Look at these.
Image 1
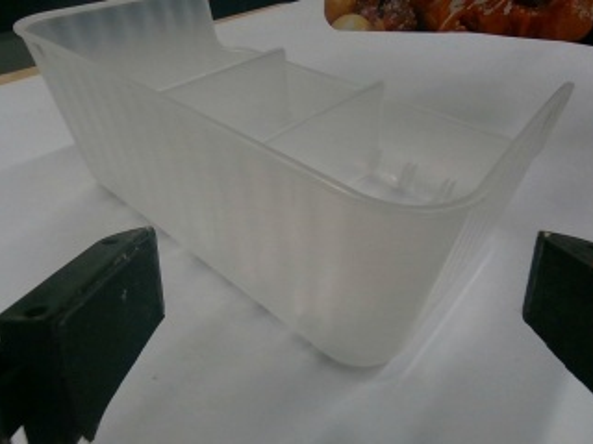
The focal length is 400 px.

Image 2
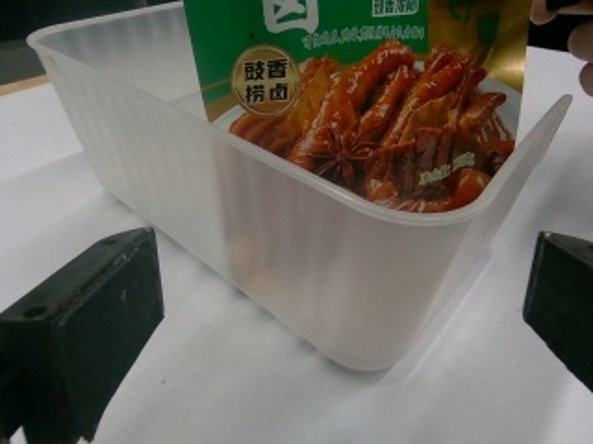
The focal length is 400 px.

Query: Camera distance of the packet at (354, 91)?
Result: Approx. 17.7cm.
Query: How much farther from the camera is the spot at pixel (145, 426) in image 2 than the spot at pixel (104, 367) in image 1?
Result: 8.0cm.
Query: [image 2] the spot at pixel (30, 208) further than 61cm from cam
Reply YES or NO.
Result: NO.
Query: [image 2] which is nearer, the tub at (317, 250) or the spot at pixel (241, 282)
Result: The tub at (317, 250).
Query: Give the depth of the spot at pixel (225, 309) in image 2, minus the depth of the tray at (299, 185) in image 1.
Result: 7.7cm.
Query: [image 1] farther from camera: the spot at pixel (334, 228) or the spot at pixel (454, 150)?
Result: The spot at pixel (454, 150).
